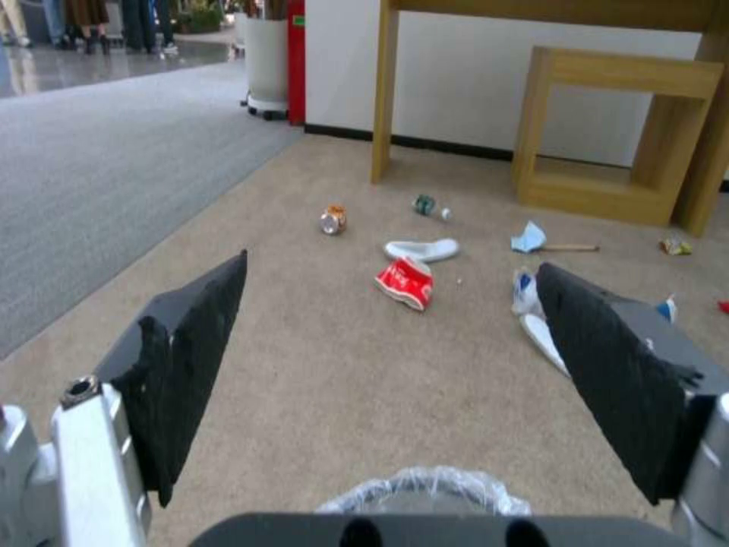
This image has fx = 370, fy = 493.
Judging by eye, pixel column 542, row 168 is 1.73 m from the camera.
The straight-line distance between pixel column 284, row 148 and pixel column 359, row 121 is 0.48 m.
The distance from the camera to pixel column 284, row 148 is 2.10 m.
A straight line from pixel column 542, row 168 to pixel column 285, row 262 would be 1.27 m long.
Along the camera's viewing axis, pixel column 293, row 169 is 1.81 m out.
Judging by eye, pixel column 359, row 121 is 2.26 m from the camera.
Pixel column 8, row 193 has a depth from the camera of 1.40 m.
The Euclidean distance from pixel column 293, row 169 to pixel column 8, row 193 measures 1.11 m.
